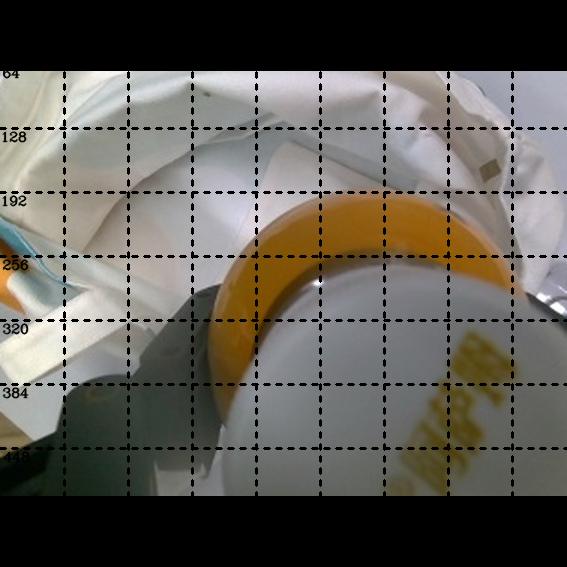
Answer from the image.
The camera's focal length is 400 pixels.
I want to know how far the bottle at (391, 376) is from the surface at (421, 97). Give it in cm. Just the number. 16.6
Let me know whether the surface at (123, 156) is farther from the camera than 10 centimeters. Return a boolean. True
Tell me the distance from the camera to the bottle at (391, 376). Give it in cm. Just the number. 5.9
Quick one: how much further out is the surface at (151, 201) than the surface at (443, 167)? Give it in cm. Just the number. 10.7
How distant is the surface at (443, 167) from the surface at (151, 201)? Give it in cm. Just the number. 20.0
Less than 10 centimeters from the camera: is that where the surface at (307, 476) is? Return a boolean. True
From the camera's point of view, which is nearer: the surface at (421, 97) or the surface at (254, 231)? surface at (421, 97)
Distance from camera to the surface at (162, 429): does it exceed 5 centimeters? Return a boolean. True
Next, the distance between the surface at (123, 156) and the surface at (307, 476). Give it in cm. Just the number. 23.4
